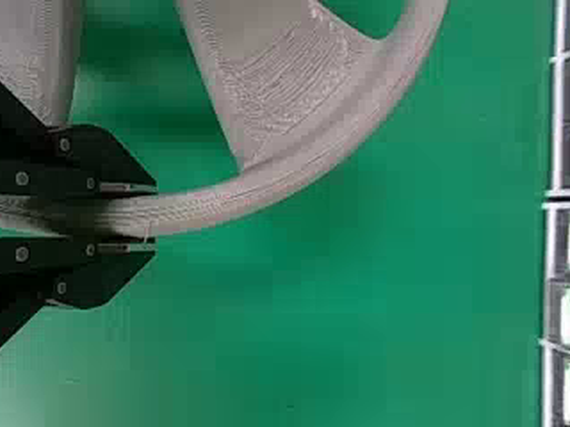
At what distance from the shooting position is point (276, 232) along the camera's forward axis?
1.044 feet

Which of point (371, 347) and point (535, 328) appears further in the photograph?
point (535, 328)

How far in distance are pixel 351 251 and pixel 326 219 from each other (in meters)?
0.04

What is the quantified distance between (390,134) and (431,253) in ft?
0.41

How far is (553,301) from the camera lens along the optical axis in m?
0.41

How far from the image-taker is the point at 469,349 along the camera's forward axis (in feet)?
1.27

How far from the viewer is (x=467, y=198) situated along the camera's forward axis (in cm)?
38.8

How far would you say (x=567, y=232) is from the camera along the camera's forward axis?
15.96 inches

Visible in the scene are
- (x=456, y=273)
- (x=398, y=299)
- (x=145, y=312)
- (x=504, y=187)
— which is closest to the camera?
(x=145, y=312)

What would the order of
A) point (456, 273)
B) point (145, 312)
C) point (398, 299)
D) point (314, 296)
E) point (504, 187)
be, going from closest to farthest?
point (145, 312) → point (314, 296) → point (398, 299) → point (456, 273) → point (504, 187)

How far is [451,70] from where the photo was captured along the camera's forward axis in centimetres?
38.3

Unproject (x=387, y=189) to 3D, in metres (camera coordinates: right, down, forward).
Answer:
(0.096, -0.022, 0.355)

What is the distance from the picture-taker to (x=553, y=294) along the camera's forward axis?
1.345ft

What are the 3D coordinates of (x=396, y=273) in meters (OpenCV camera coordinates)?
(0.105, 0.056, 0.355)

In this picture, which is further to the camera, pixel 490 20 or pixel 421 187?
pixel 490 20

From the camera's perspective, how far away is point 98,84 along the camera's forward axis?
0.967ft

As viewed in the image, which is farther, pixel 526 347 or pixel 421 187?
pixel 526 347

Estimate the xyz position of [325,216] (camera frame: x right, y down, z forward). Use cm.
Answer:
(3.5, 0.2, 33.2)

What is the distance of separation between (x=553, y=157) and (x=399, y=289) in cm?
25.9

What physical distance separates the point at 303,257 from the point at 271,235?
0.110ft

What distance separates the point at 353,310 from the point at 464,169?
18.8 centimetres

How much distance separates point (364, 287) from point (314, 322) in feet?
0.18

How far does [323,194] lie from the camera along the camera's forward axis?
0.33 metres
